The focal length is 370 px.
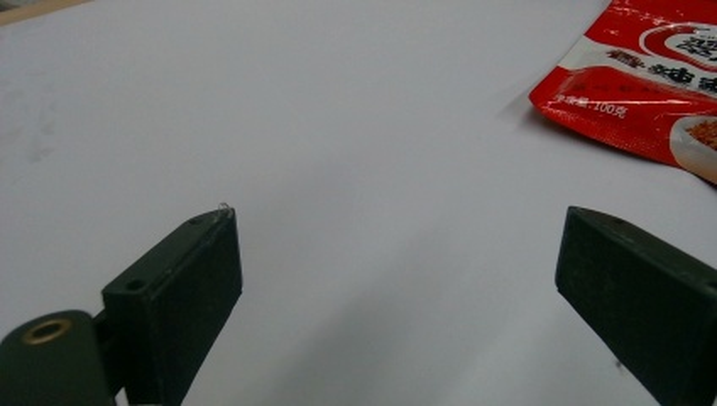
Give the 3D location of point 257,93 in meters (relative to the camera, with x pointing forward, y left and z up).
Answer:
(0.242, 0.067, 0.072)

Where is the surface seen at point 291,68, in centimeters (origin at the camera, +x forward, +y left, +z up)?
(25.9, 4.8, 9.5)

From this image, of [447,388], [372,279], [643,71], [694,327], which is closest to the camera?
[694,327]

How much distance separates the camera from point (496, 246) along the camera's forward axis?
0.555 ft

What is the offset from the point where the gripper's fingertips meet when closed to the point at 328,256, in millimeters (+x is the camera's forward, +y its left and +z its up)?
(53, 23, -17)

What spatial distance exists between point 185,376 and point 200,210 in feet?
0.412

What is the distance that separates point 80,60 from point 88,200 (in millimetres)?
147

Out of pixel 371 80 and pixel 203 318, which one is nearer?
pixel 203 318

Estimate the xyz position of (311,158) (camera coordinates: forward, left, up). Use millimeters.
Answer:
(205, 26, 25)

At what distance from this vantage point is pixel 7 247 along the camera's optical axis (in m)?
0.170

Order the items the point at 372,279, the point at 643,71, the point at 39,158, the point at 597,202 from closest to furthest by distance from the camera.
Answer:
the point at 372,279, the point at 597,202, the point at 39,158, the point at 643,71

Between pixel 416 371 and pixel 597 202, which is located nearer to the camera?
pixel 416 371

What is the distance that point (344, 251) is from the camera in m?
0.168

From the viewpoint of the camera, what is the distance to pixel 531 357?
0.455 feet

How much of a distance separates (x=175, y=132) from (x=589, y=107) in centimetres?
24.0

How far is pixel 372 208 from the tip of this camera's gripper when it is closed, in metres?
0.070

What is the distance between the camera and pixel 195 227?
0.083 meters

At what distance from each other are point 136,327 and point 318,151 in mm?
157

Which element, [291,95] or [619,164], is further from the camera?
[291,95]

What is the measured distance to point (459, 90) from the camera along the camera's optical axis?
0.793 feet

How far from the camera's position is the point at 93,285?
0.520 feet

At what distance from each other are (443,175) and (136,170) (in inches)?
6.60

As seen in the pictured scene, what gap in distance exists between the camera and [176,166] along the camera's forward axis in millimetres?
202

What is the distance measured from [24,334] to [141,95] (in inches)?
8.84

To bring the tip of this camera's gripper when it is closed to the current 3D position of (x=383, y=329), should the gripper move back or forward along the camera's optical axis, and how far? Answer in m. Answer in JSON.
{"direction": "forward", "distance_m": 0.033}

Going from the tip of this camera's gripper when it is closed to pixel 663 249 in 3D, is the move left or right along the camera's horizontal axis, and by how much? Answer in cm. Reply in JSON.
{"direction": "right", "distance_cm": 4.9}

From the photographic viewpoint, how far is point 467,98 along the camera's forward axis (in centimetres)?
23.7
